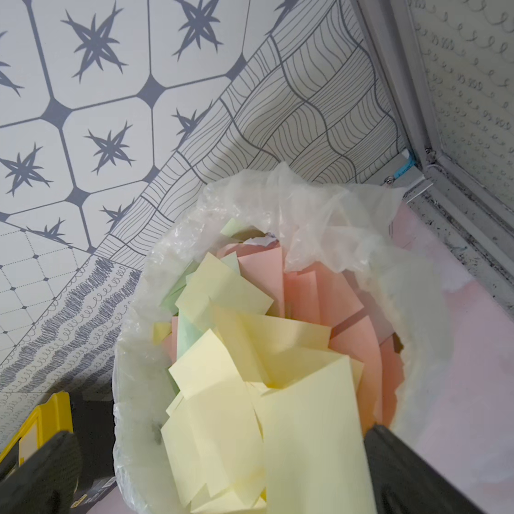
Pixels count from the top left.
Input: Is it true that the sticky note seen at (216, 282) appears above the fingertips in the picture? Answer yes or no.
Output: yes
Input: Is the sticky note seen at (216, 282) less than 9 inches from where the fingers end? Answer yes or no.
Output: yes
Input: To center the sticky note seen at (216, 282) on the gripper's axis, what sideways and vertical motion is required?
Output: left: 0.1 inches / down: 1.2 inches
